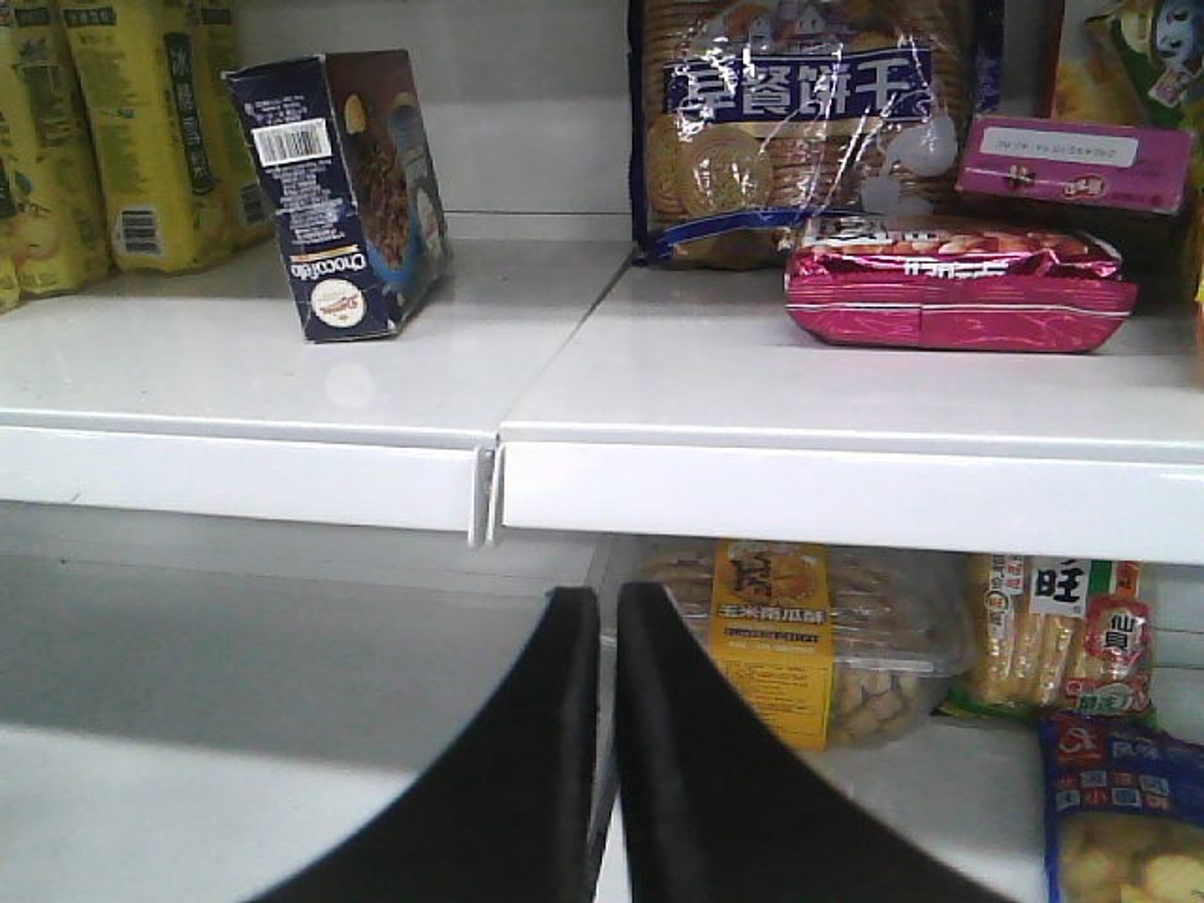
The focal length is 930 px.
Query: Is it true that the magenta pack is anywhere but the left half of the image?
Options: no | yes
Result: yes
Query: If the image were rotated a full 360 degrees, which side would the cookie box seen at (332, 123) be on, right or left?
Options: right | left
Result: left
